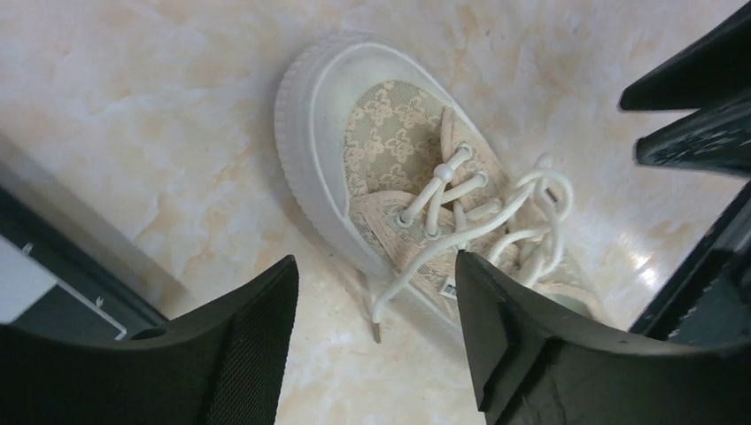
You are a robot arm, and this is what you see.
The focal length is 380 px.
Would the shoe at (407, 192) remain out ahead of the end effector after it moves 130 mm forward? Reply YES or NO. NO.
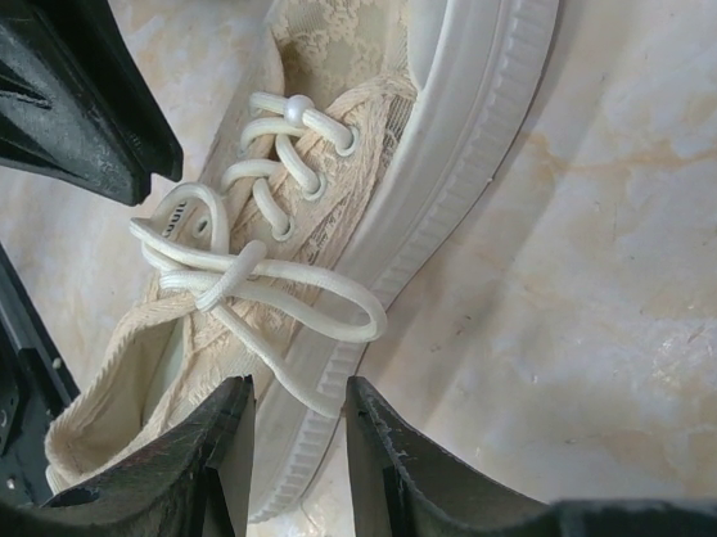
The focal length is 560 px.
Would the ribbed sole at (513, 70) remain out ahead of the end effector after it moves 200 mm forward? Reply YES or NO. NO.
